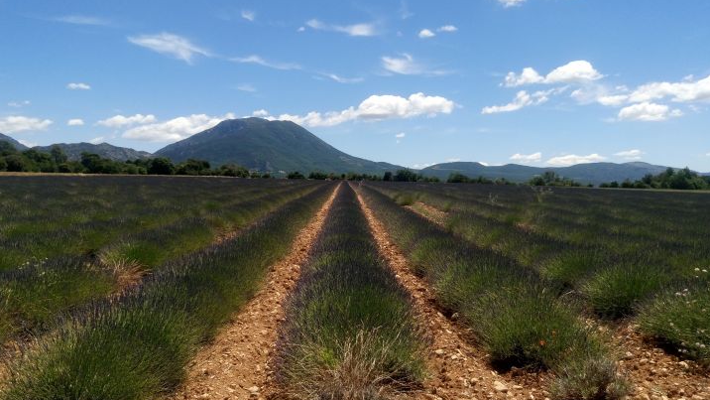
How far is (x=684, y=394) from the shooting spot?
3285mm

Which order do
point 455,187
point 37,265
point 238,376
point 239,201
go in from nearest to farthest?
1. point 238,376
2. point 37,265
3. point 239,201
4. point 455,187

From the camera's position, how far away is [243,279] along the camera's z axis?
6006 millimetres

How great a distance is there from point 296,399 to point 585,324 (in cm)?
268

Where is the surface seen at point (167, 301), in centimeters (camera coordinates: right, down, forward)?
(-175, 94, 416)

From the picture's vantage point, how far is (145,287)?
4.72 meters

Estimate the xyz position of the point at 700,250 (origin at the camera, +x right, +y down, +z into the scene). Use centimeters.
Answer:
(595, 87, 749)

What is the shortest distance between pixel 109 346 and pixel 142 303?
1.00 meters

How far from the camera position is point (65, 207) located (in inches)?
568

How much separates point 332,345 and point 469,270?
2873 millimetres

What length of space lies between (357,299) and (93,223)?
27.7ft

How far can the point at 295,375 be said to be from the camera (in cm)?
325

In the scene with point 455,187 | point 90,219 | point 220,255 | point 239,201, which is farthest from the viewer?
point 455,187

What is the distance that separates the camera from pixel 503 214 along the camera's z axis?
15.9m

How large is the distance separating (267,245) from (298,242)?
2.98 m

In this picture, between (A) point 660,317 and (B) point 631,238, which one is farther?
(B) point 631,238

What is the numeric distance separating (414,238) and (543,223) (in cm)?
561

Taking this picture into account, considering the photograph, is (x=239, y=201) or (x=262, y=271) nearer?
(x=262, y=271)

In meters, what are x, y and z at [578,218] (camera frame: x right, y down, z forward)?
(7.91, 0.67, 15.48)

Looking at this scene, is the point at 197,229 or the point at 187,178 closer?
the point at 197,229

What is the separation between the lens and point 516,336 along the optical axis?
3935 mm

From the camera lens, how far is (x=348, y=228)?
34.4 ft

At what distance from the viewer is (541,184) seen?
74935 mm
